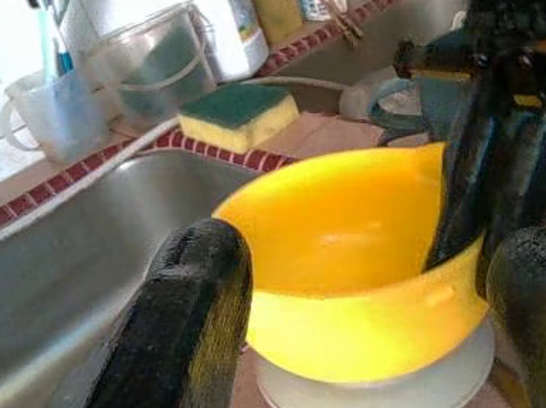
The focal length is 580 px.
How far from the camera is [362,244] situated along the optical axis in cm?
25.5

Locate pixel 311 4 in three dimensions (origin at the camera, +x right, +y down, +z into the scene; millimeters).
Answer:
(51, -262, 752)

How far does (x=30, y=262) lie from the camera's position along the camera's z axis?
532 millimetres

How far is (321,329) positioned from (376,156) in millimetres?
108

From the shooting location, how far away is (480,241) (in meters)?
0.178

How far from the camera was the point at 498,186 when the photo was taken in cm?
17.6

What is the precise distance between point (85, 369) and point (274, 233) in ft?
0.620

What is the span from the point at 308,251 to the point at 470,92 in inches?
4.00

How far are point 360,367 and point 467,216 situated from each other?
6.0 cm

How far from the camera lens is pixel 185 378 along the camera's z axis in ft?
0.210

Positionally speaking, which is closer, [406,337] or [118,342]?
[118,342]

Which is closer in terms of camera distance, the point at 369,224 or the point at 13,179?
the point at 369,224

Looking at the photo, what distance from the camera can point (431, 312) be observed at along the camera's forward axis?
17.3 centimetres

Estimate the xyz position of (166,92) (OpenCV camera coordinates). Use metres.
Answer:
(-0.098, -0.104, 0.550)

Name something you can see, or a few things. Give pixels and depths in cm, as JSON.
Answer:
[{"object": "white lid", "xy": [373, 391], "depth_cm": 20.3}]

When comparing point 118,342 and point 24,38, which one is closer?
point 118,342

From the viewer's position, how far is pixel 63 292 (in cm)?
56.0

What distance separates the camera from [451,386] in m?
0.202
